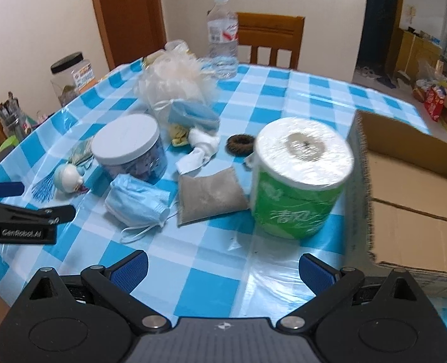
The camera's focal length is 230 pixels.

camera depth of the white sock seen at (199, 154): 13.0 inches.
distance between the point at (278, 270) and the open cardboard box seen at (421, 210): 9.6 inches.
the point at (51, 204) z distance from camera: 12.1 inches.
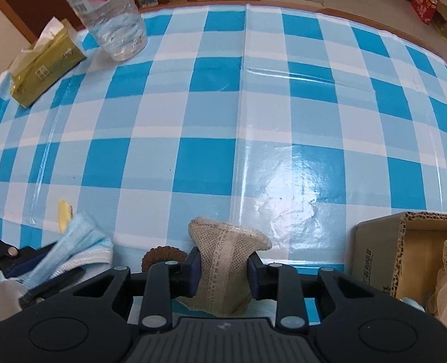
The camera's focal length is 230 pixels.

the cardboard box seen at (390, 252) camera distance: 4.9 inches.
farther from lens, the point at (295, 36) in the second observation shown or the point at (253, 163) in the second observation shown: The point at (295, 36) in the second observation shown.
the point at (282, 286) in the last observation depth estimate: 2.9 inches.
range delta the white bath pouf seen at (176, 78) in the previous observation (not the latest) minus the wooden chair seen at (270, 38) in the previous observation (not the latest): -16.7 inches.
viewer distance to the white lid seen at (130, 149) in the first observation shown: 10.7 inches.
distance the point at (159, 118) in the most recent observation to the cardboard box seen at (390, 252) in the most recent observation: 9.6 inches.
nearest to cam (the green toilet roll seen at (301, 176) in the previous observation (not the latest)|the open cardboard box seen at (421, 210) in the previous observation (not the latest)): The green toilet roll.
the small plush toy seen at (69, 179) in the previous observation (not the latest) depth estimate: 11.8 inches.
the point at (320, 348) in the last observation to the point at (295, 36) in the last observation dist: 13.1 inches.
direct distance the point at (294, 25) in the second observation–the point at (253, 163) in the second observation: 9.0 inches.
